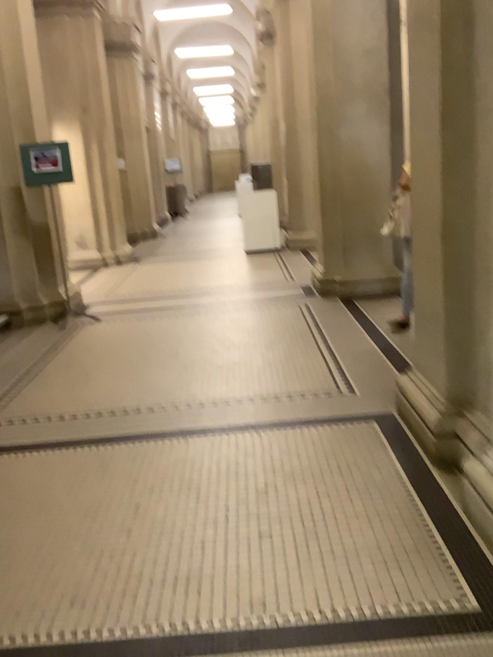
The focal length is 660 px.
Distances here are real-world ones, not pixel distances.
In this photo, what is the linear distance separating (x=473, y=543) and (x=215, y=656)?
3.50 feet

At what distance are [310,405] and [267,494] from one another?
1097 mm

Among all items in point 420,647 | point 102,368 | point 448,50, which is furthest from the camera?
point 102,368

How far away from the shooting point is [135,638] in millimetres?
2115

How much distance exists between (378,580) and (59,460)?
1879 mm

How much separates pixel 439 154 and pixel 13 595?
8.17 feet

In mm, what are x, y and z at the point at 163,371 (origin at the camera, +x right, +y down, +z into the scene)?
(-610, 318, 4825)

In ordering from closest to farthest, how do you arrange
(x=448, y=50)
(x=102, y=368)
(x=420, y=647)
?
(x=420, y=647), (x=448, y=50), (x=102, y=368)

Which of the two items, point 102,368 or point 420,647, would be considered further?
point 102,368

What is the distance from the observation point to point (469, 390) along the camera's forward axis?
9.30 ft

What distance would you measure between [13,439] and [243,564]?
76.3 inches

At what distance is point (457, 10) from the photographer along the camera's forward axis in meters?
2.66

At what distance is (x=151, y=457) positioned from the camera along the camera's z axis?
11.3 feet

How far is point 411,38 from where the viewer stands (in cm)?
308

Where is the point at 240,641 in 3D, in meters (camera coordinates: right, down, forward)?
(-0.02, 0.97, 2.06)

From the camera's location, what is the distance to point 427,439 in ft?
10.8

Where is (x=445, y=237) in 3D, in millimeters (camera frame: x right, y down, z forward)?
(900, -414, 2962)

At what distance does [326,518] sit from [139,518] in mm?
794

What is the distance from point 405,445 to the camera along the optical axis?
337 cm

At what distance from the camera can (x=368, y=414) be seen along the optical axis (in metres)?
3.77

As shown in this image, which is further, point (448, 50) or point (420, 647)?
point (448, 50)

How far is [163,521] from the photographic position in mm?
2795
